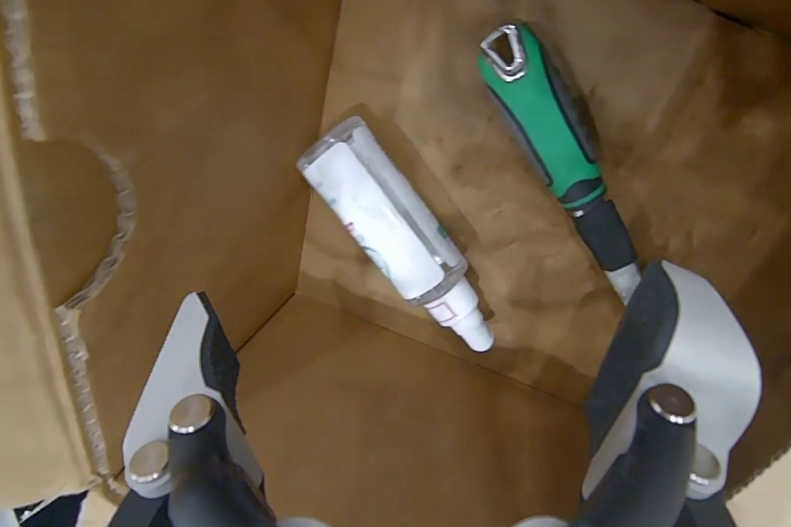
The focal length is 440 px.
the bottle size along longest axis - 6.0 in
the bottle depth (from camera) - 8.4 in
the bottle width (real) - 1.6 in
